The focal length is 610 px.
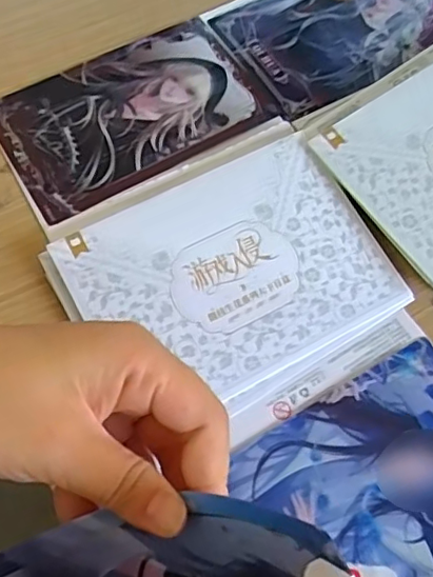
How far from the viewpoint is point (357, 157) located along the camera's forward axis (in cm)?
37.9

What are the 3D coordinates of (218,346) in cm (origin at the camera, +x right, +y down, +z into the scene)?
(0.1, 3.2, 33.7)

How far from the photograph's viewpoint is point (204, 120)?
1.338ft

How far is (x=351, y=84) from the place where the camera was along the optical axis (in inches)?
17.02

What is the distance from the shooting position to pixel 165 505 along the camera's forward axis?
195mm

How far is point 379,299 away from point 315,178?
85mm

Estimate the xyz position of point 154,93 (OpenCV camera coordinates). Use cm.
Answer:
(-4.3, -13.5, 41.7)

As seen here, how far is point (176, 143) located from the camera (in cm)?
40.0

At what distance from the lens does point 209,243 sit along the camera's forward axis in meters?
0.356

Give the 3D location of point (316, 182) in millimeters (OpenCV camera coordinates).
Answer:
(62, -66, 380)

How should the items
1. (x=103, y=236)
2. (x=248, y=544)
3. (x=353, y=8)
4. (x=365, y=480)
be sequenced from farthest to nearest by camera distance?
1. (x=353, y=8)
2. (x=103, y=236)
3. (x=365, y=480)
4. (x=248, y=544)

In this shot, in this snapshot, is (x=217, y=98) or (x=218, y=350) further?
(x=217, y=98)

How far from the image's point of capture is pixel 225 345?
0.338 m

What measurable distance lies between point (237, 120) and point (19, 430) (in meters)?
0.286

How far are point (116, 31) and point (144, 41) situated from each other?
2.5 cm

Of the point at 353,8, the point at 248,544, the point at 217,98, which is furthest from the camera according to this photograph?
the point at 353,8

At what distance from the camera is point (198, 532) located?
0.200 metres

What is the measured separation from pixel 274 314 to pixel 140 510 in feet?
0.562

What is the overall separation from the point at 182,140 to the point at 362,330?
16.9 cm

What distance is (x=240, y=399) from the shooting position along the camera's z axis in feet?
1.083

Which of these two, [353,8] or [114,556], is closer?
[114,556]

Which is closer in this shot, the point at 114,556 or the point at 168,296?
the point at 114,556
